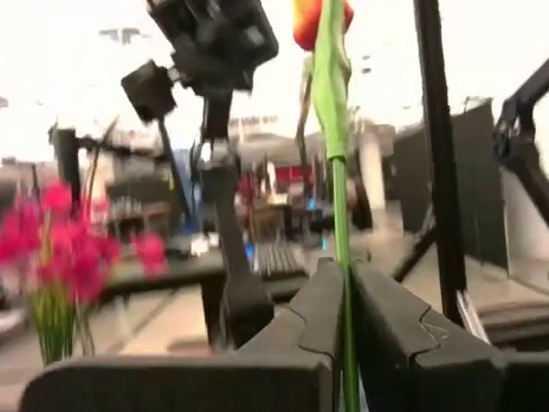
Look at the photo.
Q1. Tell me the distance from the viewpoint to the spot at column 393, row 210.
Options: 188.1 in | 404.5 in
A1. 188.1 in

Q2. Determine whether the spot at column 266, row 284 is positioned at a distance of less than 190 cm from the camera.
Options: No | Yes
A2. Yes

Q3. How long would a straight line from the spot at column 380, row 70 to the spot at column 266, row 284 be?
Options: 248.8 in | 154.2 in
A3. 154.2 in

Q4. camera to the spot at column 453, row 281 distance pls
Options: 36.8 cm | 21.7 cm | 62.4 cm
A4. 62.4 cm

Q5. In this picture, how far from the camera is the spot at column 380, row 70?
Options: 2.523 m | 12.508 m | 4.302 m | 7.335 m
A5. 4.302 m

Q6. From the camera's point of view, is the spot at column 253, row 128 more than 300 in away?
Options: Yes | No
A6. No

